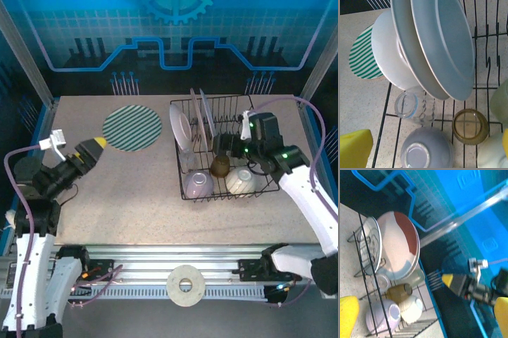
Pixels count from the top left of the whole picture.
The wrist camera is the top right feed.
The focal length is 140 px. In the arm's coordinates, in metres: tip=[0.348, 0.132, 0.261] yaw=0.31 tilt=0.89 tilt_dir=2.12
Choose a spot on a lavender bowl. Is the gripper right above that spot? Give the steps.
Lavender bowl: at (424, 150)
Where the gripper would land: (462, 140)
Gap right in the image: about -0.071 m
Gap up in the image: about -0.017 m
Image right, in the arm's axes = (cos(yaw), sin(yaw)) = (cos(0.31), sin(0.31)) = (0.952, 0.305)
Image up, in the arm's axes = (-sin(yaw), cos(yaw)) = (-0.305, 0.952)
Move = gap right * image right + gap up * image up = -0.071 * (0.952, 0.305) + (-0.017) * (-0.305, 0.952) = (-0.062, -0.038) m
New position = tip + move = (0.348, 0.132) + (-0.062, -0.038) = (0.286, 0.094) m
Length of the move = sqrt((-0.062)^2 + (-0.038)^2) = 0.073 m
Lined up (within 0.02 m)? 0.073 >= 0.02, so no
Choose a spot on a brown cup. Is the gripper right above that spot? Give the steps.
Brown cup: at (470, 126)
Where the gripper would land: (462, 140)
Gap right in the image: about 0.015 m
Gap up in the image: about 0.019 m
Image right, in the arm's axes = (cos(yaw), sin(yaw)) = (cos(0.31), sin(0.31)) = (0.952, 0.305)
Image up, in the arm's axes = (-sin(yaw), cos(yaw)) = (-0.305, 0.952)
Move = gap right * image right + gap up * image up = 0.015 * (0.952, 0.305) + 0.019 * (-0.305, 0.952) = (0.008, 0.023) m
New position = tip + move = (0.348, 0.132) + (0.008, 0.023) = (0.356, 0.155) m
Length of the move = sqrt(0.008^2 + 0.023^2) = 0.024 m
Lined up (within 0.02 m)? 0.024 >= 0.02, so no
